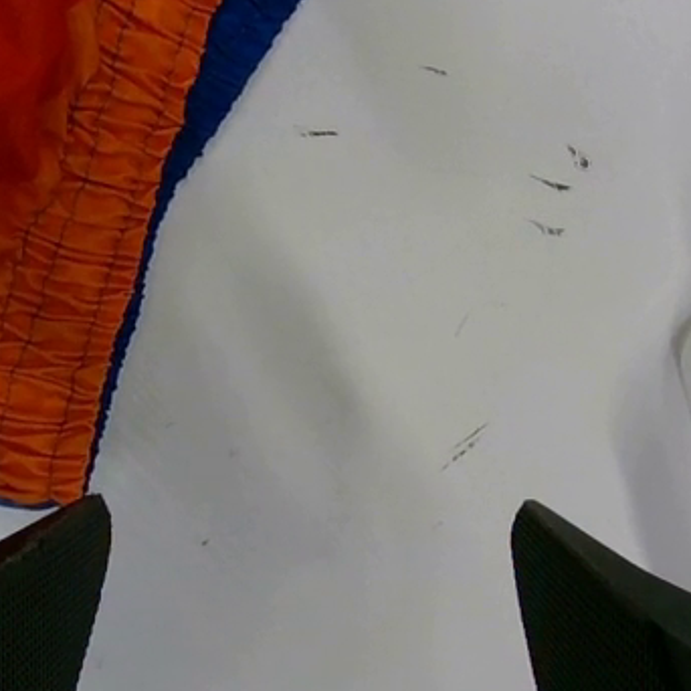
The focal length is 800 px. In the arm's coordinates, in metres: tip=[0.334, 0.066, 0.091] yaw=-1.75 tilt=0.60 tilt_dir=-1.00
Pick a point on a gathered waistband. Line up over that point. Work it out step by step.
Gathered waistband: pixel (49, 277)
Where the gripper would land: (184, 360)
Gap right in the picture ~ -0.033 m
Gap up in the picture ~ 0.036 m
Picture right, in the arm's axes = (cos(yaw), sin(yaw)) = (cos(-1.75), sin(-1.75)) = (-0.178, -0.984)
Picture up, in the arm's axes = (-sin(yaw), cos(yaw)) = (0.984, -0.178)
Move = gap right * picture right + gap up * picture up = -0.033 * (-0.178, -0.984) + 0.036 * (0.984, -0.178) = (0.041, 0.026) m
New position = tip + move = (0.334, 0.066) + (0.041, 0.026) = (0.375, 0.092) m
Distance to move = sqrt(0.041**2 + 0.026**2) = 0.049 m
Lined up before the move (within 0.02 m)? 0.049 >= 0.02, so no
